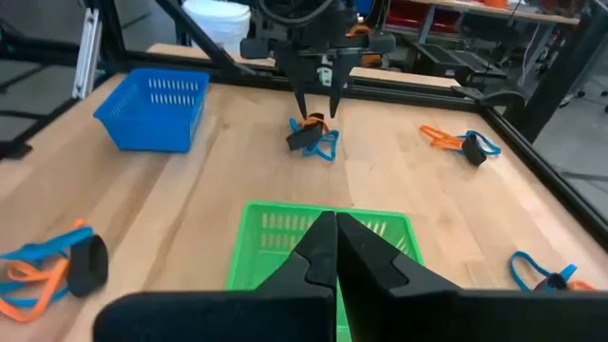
### Give me the depth of the spot at pixel x=506, y=50.
[A] 325.6 centimeters
[B] 605.9 centimeters
A

### Give me the depth of the spot at pixel x=29, y=109.
[A] 184.6 centimeters
[B] 274.7 centimeters
A

### Give me the depth of the spot at pixel x=94, y=153.
[A] 38.7 centimeters
[B] 21.4 centimeters
A

### Give me the depth of the spot at pixel x=176, y=177.
[A] 78.7 centimeters
[B] 17.5 centimeters
[C] 166.8 centimeters
[D] 37.2 centimeters
D

### Give me the depth of the spot at pixel x=136, y=60.
[A] 58.9 centimeters
[B] 34.4 centimeters
A

### Give me the depth of the spot at pixel x=582, y=64.
[A] 147.5 centimeters
[B] 237.0 centimeters
A

### does the camera sit more than 30 centimeters from the spot at pixel x=367, y=101
[A] No
[B] Yes
B

